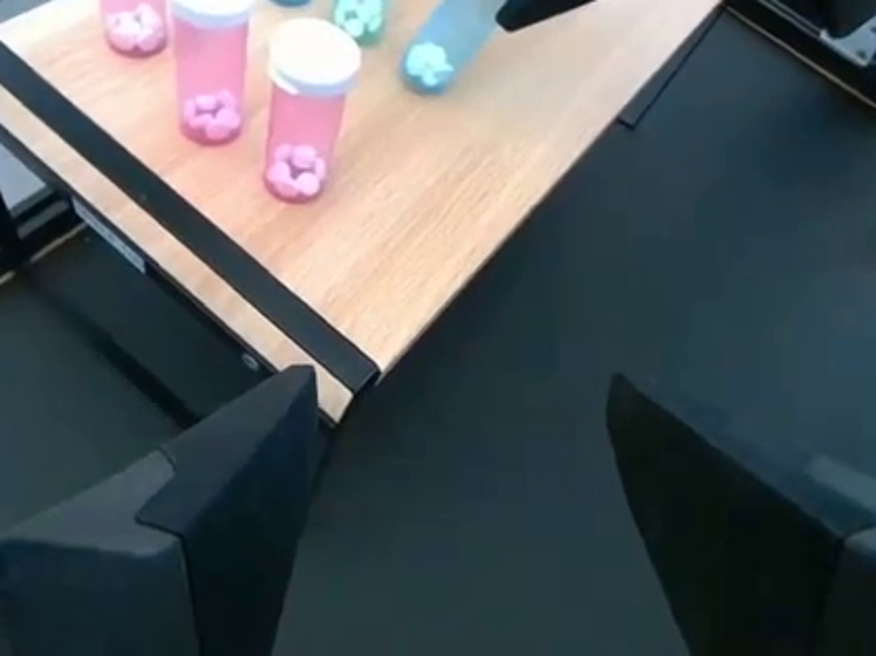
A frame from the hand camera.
Projected onto the approach axis, the distance from the fingertips to the white-capped pink medicine bottle at 316,51 comes to 109 millimeters.
The white-capped pink medicine bottle at 316,51 is positioned to the gripper's left.
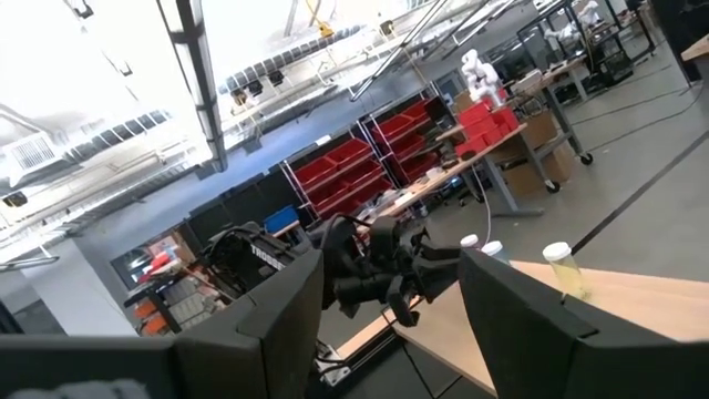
Projected onto the approach axis, the distance from the fingertips to the white cap at 557,249 comes to 245 millimeters.
The white cap at 557,249 is positioned to the gripper's right.
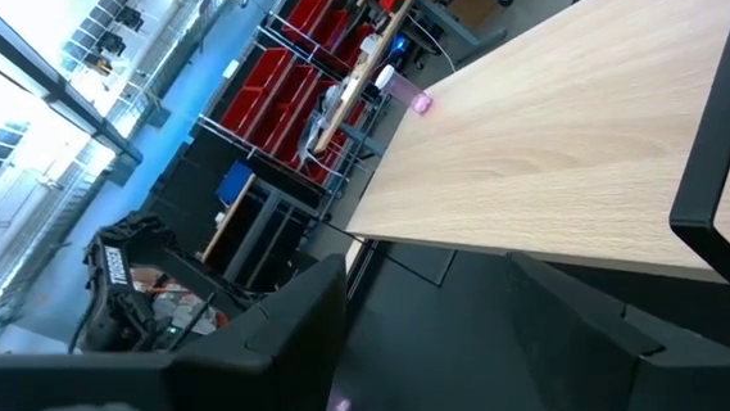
Projected onto the approach axis, the distance from the fingertips to the small pink bottle comes to 368 millimeters.
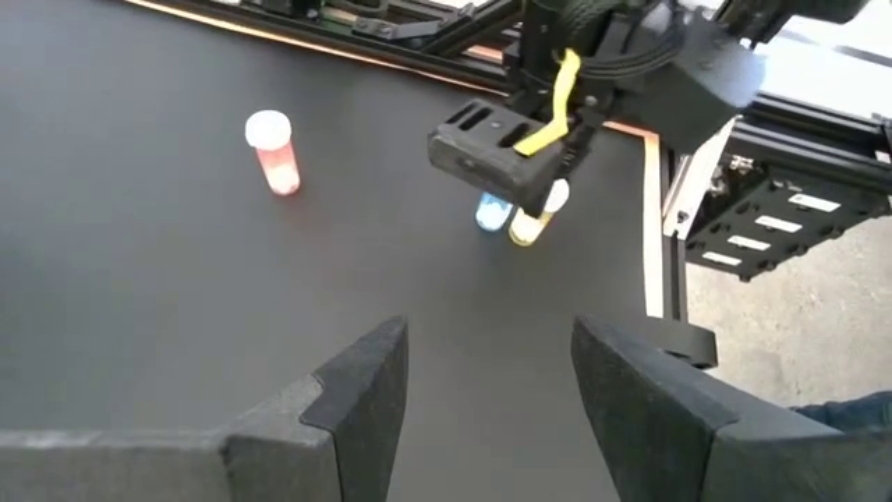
Projected onto the approach axis, the distance from the fingertips to the small pink bottle at 268,126 comes to 196 millimeters.
